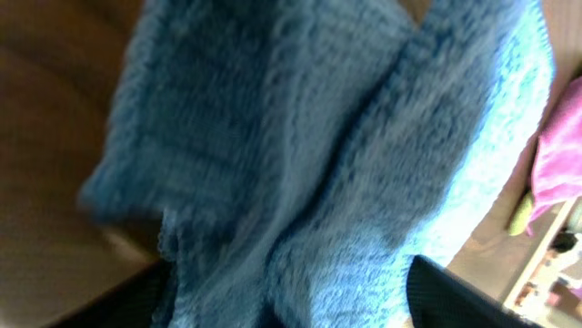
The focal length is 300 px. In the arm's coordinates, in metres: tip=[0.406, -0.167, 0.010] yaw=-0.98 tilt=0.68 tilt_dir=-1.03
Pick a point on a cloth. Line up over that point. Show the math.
Cloth: at (556, 172)
Spot straight below the gripper: (251, 231)
Offset right in the image ~ 0.400 m
Offset up in the image ~ -0.097 m (measured parallel to the ground, though from here the point appears above the landing spot)
Image right, in the arm's axes = (cos(yaw), sin(yaw)) = (cos(-0.98), sin(-0.98)) = (0.557, -0.830)
Image up, in the arm's axes = (-sin(yaw), cos(yaw)) = (0.830, 0.557)
Move = offset right * image right + offset up * image up = 0.400 * (0.557, -0.830) + (-0.097) * (0.830, 0.557) = (0.142, -0.386) m
Target = tip + move = (0.406, -0.167) + (0.142, -0.386) = (0.548, -0.553) m
Distance to move = sqrt(0.142**2 + (-0.386)**2) = 0.411 m
Lined up already (within 0.02 m)? 0.411 >= 0.02, so no
